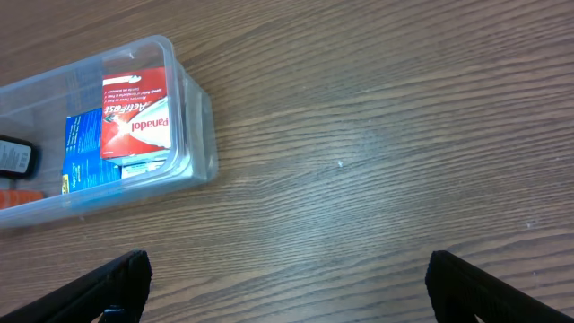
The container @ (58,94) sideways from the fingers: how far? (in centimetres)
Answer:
Left by 24.9 centimetres
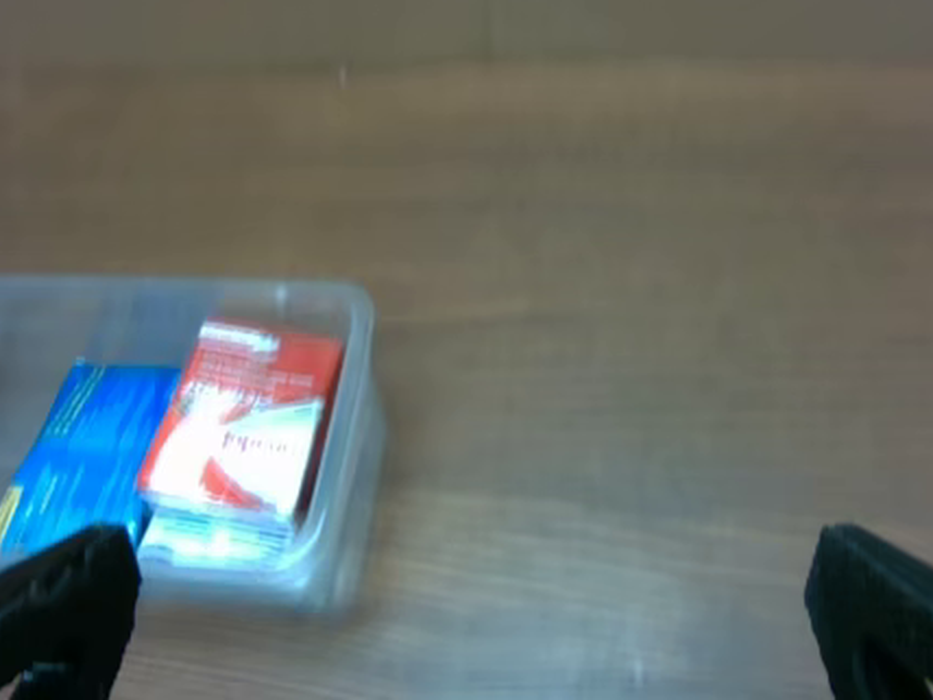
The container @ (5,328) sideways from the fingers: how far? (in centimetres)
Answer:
Left by 25.3 centimetres
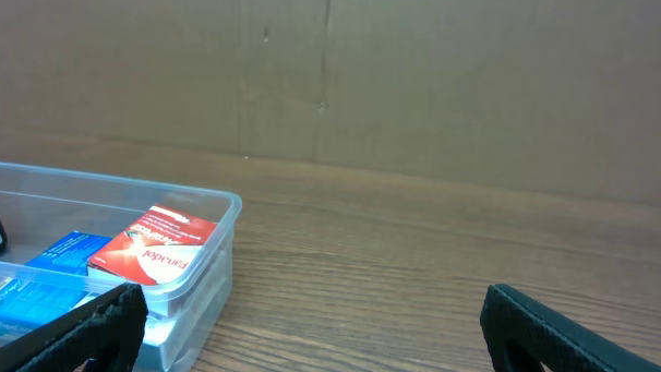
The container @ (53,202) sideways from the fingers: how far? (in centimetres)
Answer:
Left by 26.9 centimetres
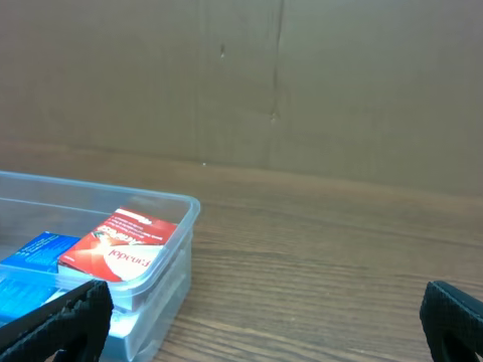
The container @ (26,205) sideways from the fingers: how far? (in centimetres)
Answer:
Left by 26.9 centimetres
